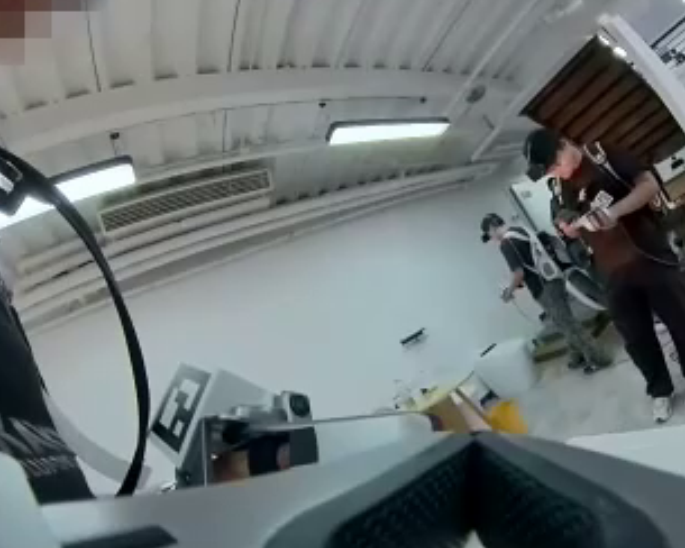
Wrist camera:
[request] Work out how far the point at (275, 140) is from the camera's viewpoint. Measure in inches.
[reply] It's about 102.5in away.
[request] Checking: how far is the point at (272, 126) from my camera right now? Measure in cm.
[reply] The depth is 245.3cm.
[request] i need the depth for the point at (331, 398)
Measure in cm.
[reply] That's 297.2cm.
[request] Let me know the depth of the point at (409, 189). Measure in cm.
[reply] Approximately 365.7cm.
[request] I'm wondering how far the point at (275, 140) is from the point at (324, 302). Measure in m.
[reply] 1.477m
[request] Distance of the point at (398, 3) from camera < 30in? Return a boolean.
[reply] false
